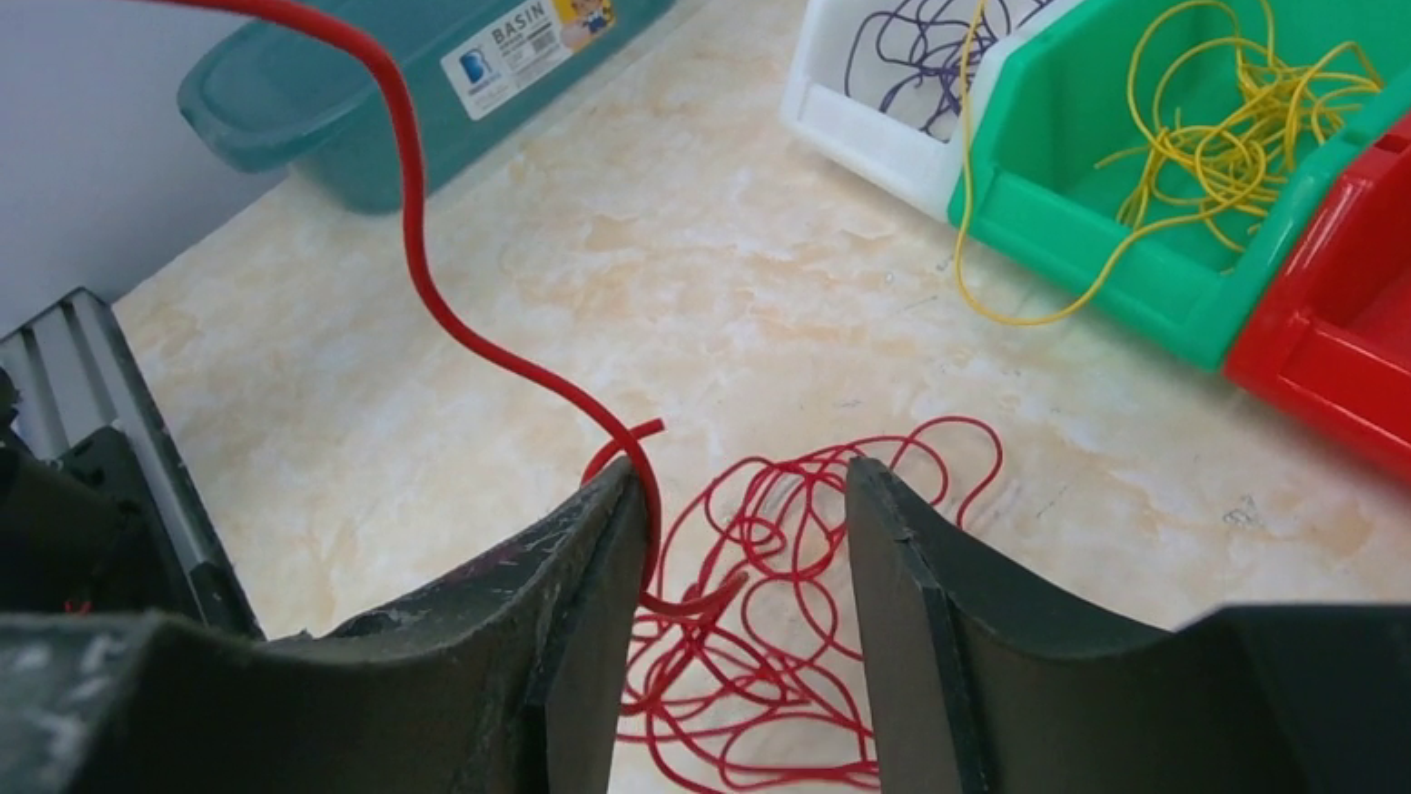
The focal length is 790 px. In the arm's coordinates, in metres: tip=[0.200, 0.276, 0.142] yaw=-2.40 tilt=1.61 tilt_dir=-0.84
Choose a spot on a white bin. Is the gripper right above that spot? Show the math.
White bin: pixel (868, 138)
Where the gripper would land: (877, 705)
Offset right in the picture ≈ 0.027 m
Offset up in the picture ≈ 0.230 m
Picture right, in the arm's axes = (cos(yaw), sin(yaw)) = (cos(-2.40), sin(-2.40)) = (-0.737, -0.675)
Picture up, in the arm's axes = (-sin(yaw), cos(yaw)) = (0.675, -0.737)
Move = offset right × picture right + offset up × picture up = 0.027 × (-0.737, -0.675) + 0.230 × (0.675, -0.737) = (0.135, -0.188) m
Target = tip + move = (0.200, 0.276) + (0.135, -0.188) = (0.335, 0.088) m
Length of the move = √(0.135² + (-0.188)²) = 0.231 m
Lined up (within 0.02 m)? 0.231 ≥ 0.02, so no
